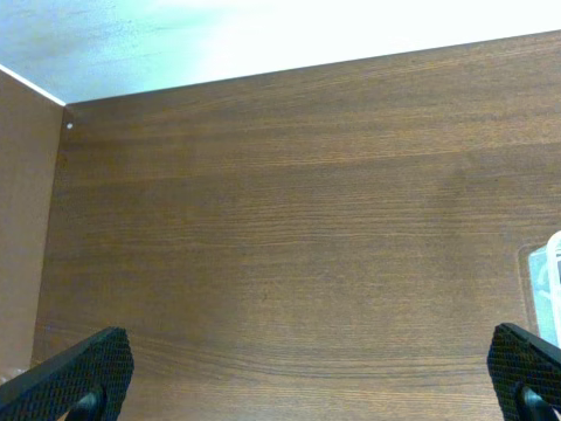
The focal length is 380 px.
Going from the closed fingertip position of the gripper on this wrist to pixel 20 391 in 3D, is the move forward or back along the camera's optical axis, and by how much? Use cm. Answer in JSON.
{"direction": "back", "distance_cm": 2.9}

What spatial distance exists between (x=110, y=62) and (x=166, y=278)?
0.32m

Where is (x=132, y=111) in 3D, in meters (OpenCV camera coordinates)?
(-0.235, -0.158, 0.631)

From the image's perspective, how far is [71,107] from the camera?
675 mm

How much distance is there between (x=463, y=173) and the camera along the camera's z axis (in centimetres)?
44.5

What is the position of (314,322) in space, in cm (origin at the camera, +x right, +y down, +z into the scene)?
(4.3, 13.7, 46.5)

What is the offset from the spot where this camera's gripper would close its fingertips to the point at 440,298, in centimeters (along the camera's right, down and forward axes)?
(17.7, 6.9, 32.9)

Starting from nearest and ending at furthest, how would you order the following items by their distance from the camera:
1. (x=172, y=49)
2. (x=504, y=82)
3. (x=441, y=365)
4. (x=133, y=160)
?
(x=441, y=365) < (x=504, y=82) < (x=172, y=49) < (x=133, y=160)

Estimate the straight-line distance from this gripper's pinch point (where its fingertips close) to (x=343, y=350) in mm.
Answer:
383

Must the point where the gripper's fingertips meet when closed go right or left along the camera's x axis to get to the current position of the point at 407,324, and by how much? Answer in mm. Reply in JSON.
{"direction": "right", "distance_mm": 140}

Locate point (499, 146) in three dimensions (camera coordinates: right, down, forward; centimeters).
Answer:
(26.7, -7.8, 43.7)

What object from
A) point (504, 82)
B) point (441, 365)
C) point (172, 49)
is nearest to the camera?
point (441, 365)

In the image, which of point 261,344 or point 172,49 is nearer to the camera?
point 261,344

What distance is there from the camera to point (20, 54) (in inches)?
21.72

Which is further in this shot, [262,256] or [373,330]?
[262,256]

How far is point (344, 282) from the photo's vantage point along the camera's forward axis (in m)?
0.46

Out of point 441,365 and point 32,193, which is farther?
point 32,193

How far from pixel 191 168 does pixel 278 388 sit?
0.33m

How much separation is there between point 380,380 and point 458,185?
0.25 metres

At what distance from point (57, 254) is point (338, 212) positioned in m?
0.44

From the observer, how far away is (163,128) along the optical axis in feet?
1.98

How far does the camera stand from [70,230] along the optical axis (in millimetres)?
617

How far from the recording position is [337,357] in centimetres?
44.7

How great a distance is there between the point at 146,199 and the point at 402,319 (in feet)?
1.31

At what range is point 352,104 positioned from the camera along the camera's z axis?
511 millimetres

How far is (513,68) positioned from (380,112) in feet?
0.57

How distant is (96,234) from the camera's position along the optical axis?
60.0cm
